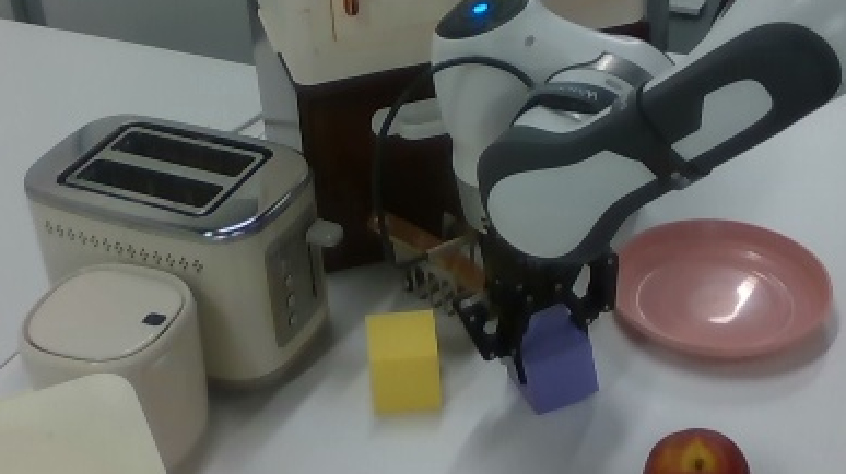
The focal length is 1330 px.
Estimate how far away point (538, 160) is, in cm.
82.8
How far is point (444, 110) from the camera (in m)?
0.955
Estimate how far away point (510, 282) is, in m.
1.038
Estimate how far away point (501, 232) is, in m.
0.866
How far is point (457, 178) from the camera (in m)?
0.997
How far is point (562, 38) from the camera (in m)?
0.903
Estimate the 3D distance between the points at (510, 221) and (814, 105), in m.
0.205
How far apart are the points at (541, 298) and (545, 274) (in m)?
0.053
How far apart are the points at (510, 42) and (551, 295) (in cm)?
26.1
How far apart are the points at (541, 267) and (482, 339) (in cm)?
9.1
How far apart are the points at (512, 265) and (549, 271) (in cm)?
3.0
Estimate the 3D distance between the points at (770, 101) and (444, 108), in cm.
27.4
